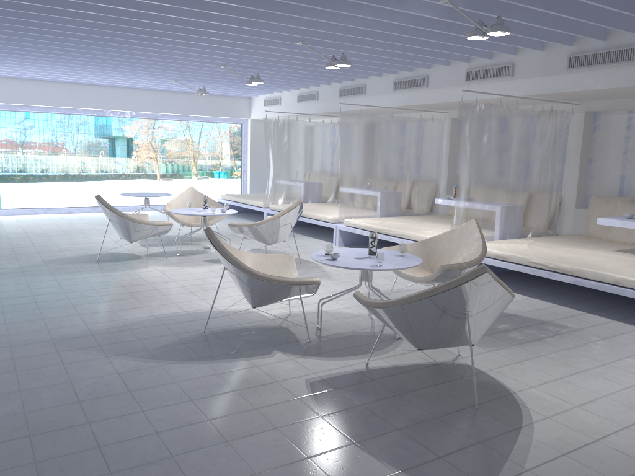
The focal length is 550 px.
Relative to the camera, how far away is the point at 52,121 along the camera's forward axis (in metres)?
11.7

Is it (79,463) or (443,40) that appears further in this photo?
(443,40)

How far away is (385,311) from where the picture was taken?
300 centimetres

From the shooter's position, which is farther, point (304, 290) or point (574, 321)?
point (574, 321)

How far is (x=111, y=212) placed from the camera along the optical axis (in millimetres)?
6142

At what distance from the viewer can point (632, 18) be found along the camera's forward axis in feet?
16.3

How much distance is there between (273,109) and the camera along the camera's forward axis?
1124cm

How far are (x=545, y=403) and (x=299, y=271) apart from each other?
11.4 feet

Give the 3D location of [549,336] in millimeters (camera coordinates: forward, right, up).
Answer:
(4071, 1715, -728)

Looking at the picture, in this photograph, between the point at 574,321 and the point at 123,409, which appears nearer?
the point at 123,409

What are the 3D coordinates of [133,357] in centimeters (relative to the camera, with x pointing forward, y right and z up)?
(342, -114, -75)

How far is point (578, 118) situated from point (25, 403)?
6.54 metres

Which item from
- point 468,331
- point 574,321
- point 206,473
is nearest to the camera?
point 206,473

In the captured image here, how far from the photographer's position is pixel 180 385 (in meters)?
3.03

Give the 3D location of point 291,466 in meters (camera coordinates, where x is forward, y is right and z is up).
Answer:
(2.29, -0.11, -0.95)

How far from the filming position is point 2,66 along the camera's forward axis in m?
8.38

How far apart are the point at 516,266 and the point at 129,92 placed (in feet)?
27.8

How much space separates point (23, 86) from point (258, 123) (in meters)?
4.65

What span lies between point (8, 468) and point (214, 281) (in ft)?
10.8

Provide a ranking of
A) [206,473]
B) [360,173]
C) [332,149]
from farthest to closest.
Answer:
[332,149] > [360,173] > [206,473]

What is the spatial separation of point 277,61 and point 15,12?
3209mm

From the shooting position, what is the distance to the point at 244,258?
4.28 metres

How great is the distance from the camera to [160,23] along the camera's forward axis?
516 centimetres
